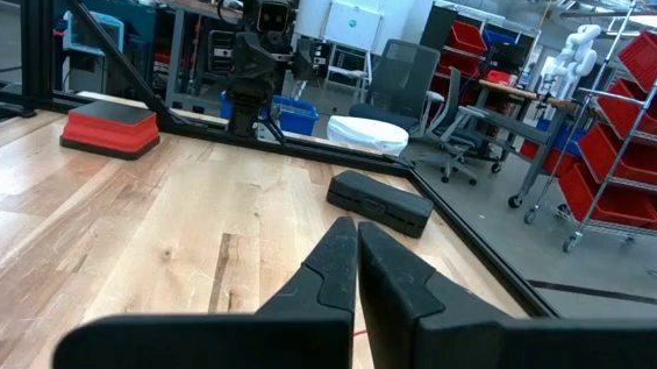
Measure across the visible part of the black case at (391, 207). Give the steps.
Physical span: about 15.3 cm
Endpoints: (331, 183), (426, 221)
Apparent span = sqrt((426 - 331)^2 + (221 - 183)^2) = 102 px
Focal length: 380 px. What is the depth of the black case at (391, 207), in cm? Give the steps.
Depth = focal length * physical span / apparent span = 380 * 15.3 / 102 = 57.0 cm
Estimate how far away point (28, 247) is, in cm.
33.9
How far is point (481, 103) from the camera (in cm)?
404.8
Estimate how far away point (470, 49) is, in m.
4.31
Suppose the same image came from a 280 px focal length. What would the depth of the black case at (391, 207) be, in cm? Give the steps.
Depth = focal length * physical span / apparent span = 280 * 15.3 / 102 = 42.0 cm
